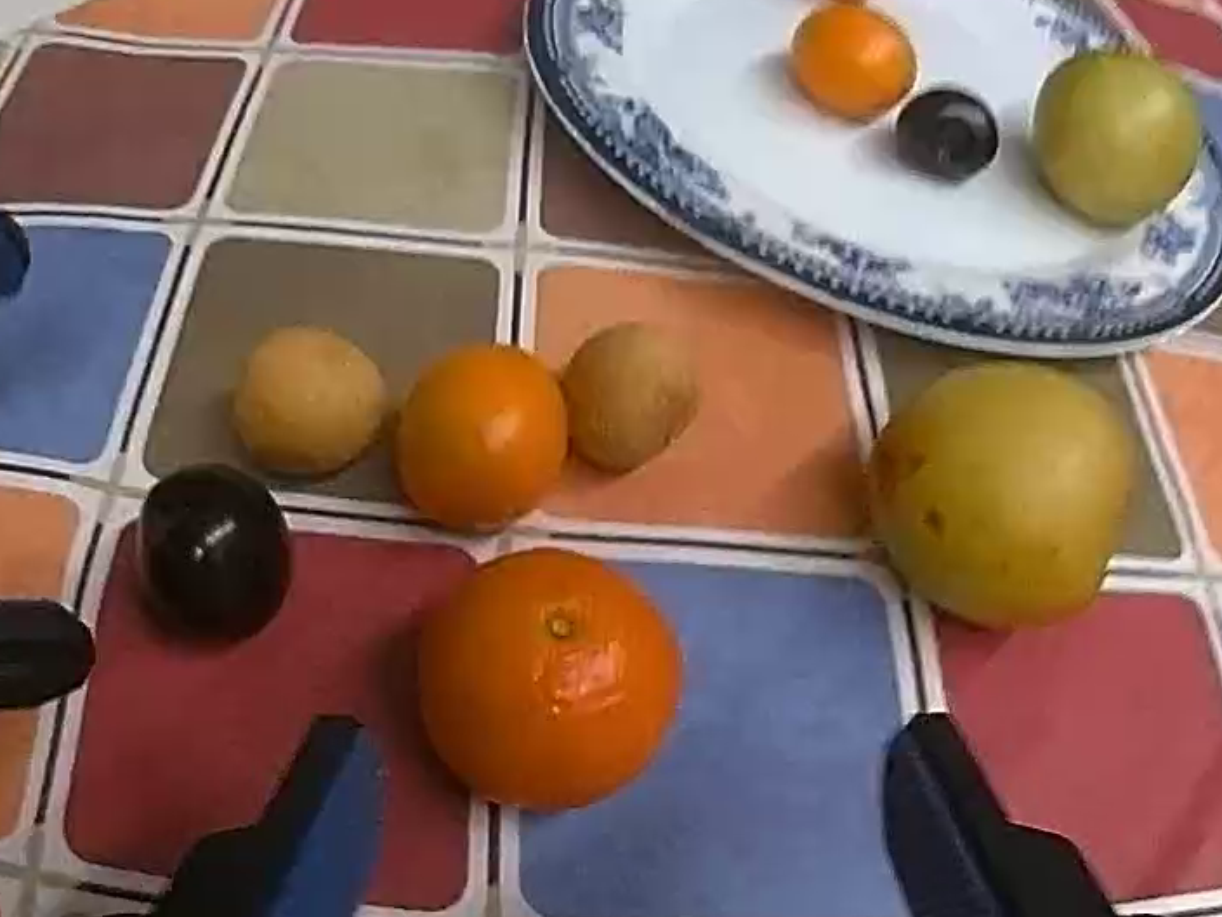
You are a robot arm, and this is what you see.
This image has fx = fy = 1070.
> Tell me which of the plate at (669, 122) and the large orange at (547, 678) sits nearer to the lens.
Should be the large orange.
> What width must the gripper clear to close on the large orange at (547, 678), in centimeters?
It's about 4.0 cm across.
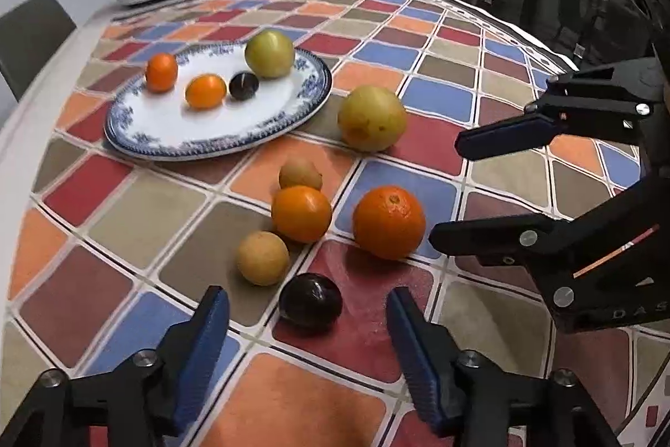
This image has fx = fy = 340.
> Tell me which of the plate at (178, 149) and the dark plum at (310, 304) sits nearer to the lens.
Should be the dark plum.
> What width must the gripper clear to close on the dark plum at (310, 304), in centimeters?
It's about 2.9 cm across.
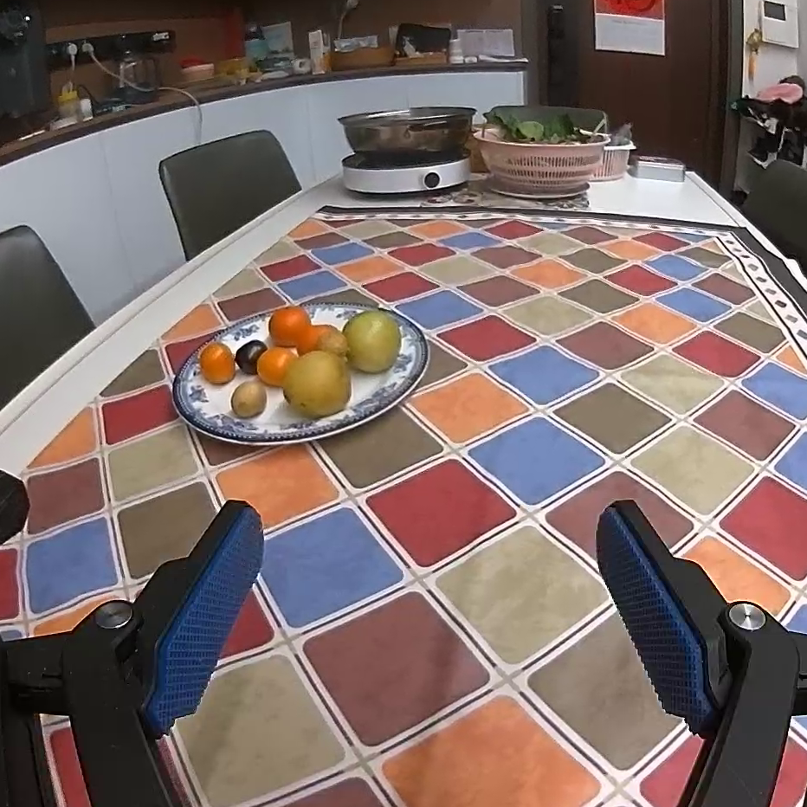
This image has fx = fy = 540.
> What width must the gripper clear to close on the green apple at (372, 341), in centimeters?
It's about 4.6 cm across.
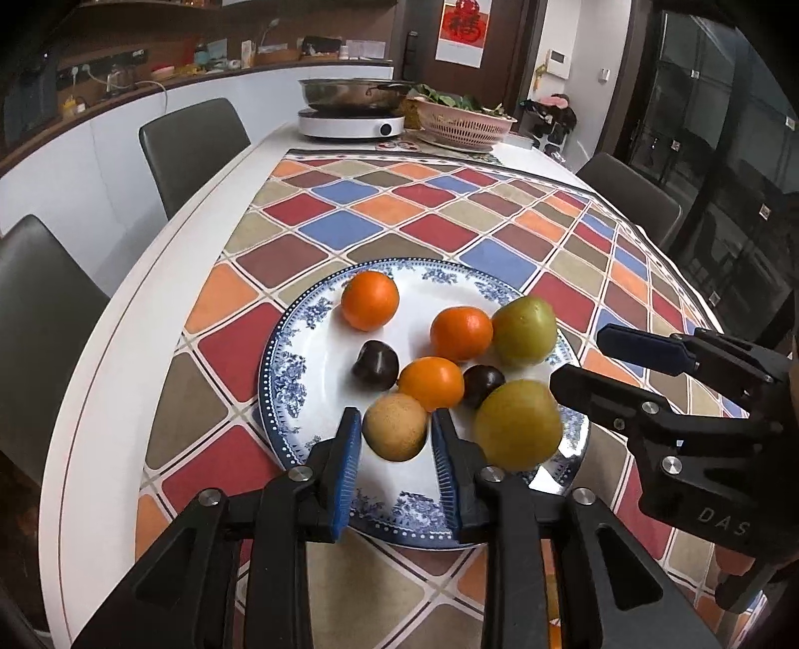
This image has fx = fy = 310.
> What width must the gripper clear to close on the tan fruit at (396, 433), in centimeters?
It's about 2.6 cm across.
